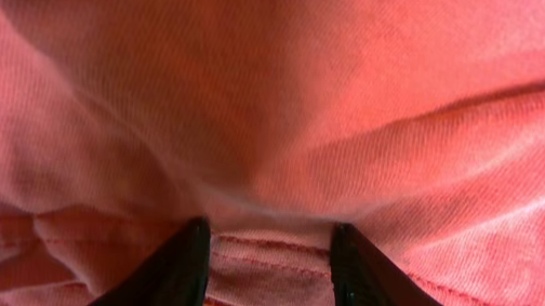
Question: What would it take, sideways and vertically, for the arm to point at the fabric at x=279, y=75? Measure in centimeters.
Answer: Right by 0.2 cm / up by 4.6 cm.

